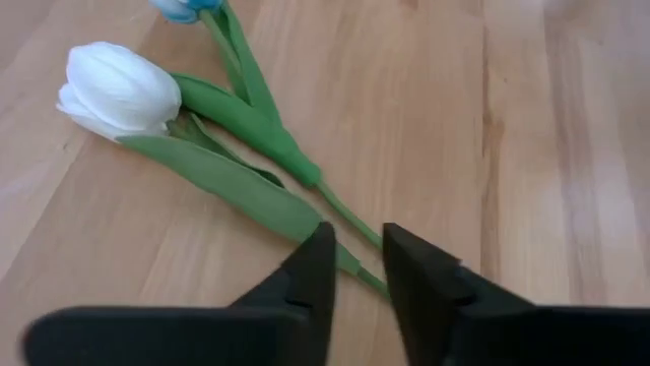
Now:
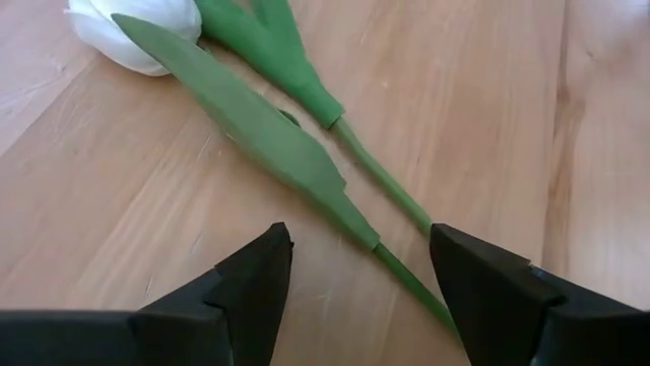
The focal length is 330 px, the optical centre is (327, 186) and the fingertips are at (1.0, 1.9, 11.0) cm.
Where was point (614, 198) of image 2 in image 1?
[528, 201]
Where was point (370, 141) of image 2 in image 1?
[342, 182]
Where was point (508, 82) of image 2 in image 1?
[445, 114]
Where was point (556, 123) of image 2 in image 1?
[483, 144]
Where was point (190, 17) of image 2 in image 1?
[172, 100]
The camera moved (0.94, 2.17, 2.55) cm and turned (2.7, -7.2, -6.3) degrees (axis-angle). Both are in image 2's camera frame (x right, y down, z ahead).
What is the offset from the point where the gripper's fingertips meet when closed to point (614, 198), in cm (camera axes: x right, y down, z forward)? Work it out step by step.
In image 1: (528, 201)
Lens distortion: small
Corrected for the turn = (528, 201) rotated by (-2.7, 7.2, 6.3) degrees = (587, 245)
Parallax in y = 245 - 198 = 47 px
Pixels from centre = 245 - 186 = 59 px
Depth = (focal length * move down - pixels from centre * move ahead) / parallax = (330 * 2.17 - 59 * 2.55) / 47 = (716.1 - 150.45) / 47 = 565.65 / 47 = 12.0 cm
Right of the camera: about 10.6 cm
Down from the camera: about 0.5 cm
Offset = (right, down, depth) - fingertips = (10.6, 0.5, 12.0) - (1.0, 1.9, 11.0) = (9.6, -1.4, 1.0) cm
Would the fingertips close on that exact spot? no
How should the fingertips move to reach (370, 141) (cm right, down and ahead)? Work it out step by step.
In image 1: (342, 182)
Lens distortion: small
Corrected for the turn = (342, 182) rotated by (-2.7, 7.2, 6.3) degrees = (383, 202)
Parallax in y = 202 - 141 = 61 px
Pixels from centre = 202 - 186 = 16 px
Depth = (focal length * move down - pixels from centre * move ahead) / parallax = (330 * 2.17 - 16 * 2.55) / 61 = (716.1 - 40.8) / 61 = 675.3 / 61 = 11.1 cm
Right of the camera = (x - centre x) * depth / focal length = (370 - 327) * 11.1 / 330 = 1.4 cm
Down from the camera = (y - centre y) * depth / focal length = (141 - 186) * 11.1 / 330 = -1.5 cm
Offset = (right, down, depth) - fingertips = (1.4, -1.5, 11.1) - (1.0, 1.9, 11.0) = (0.4, -3.4, 0.1) cm
Would the fingertips close on that exact spot? no
